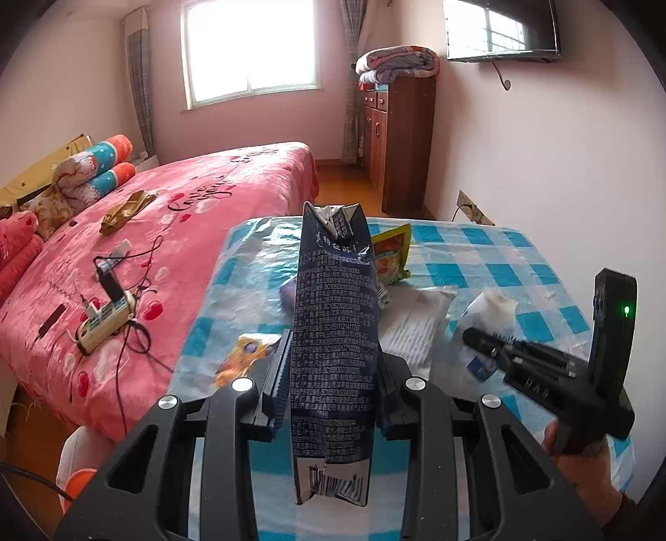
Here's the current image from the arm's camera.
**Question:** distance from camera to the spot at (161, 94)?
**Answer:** ~183.3 cm

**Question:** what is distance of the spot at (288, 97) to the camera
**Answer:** ~208.1 cm

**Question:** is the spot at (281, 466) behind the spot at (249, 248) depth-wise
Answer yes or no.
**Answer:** no

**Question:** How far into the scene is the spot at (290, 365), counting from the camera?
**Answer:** ~9.0 cm

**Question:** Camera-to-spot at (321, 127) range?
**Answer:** ~228.8 cm

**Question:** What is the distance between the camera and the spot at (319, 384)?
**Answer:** ~7.6 cm

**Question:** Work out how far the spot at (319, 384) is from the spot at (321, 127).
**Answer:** ~266.8 cm

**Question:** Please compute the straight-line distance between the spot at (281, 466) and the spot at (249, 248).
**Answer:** ~31.4 cm

